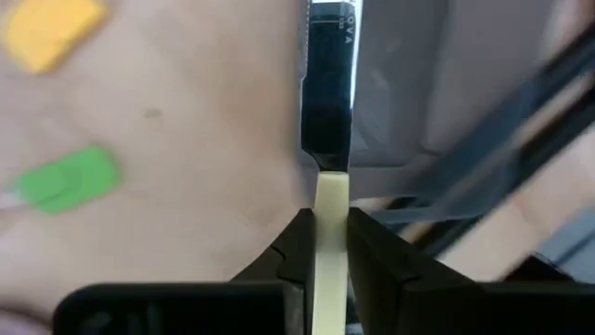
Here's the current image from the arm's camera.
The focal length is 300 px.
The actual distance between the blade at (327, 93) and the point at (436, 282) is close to 3 inches.
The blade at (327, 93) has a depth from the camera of 4 inches.
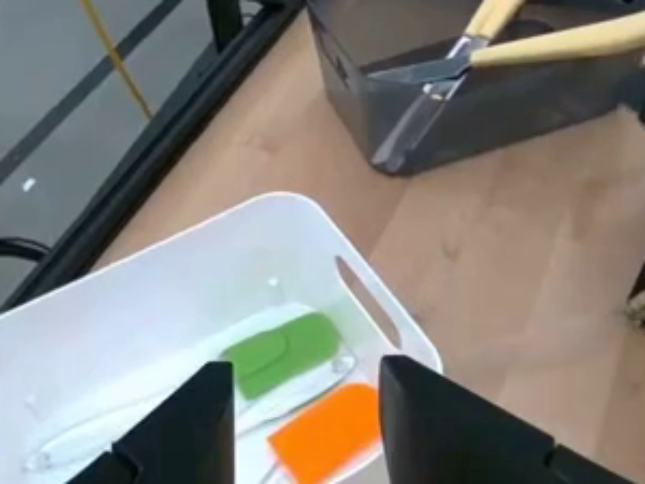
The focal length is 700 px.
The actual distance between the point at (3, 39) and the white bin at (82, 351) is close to 90 inches.
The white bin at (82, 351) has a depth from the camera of 14 inches.
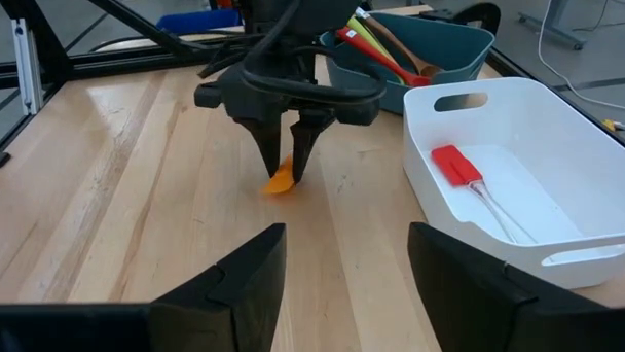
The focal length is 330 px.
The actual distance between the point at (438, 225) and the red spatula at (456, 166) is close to 4 inches.
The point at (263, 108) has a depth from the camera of 10 inches.
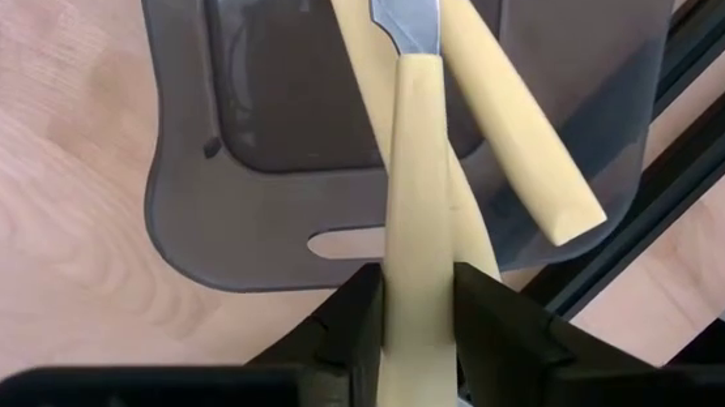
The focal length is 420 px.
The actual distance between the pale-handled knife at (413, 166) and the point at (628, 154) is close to 7 inches.
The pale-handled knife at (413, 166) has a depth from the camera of 4 inches.
